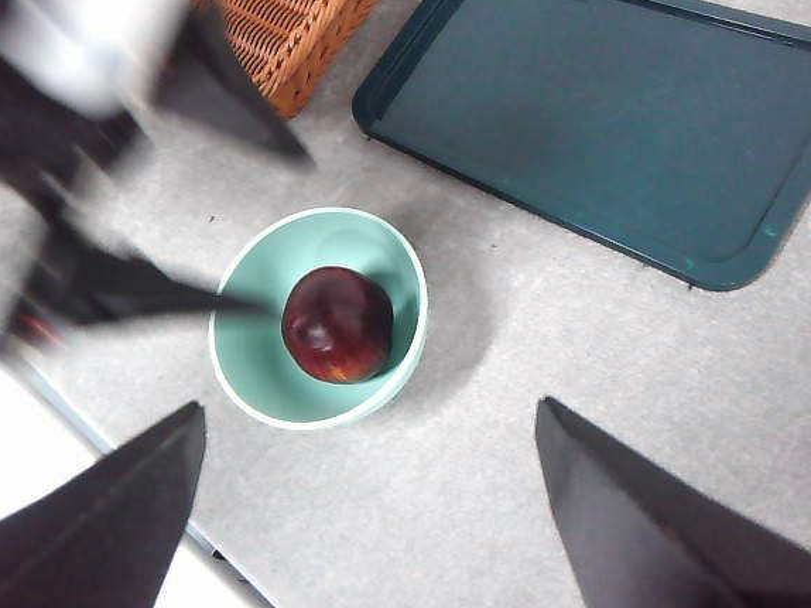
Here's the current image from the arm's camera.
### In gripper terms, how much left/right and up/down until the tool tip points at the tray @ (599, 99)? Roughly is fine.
Right by 136 mm / up by 27 mm

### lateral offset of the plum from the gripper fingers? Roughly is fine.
Left by 16 mm

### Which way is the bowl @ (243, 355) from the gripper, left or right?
Left

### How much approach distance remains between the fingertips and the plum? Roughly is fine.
171 mm

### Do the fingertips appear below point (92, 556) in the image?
No

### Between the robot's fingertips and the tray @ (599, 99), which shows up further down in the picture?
The robot's fingertips

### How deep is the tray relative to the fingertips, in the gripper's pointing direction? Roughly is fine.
287 mm

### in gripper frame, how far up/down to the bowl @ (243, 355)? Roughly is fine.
Down by 93 mm

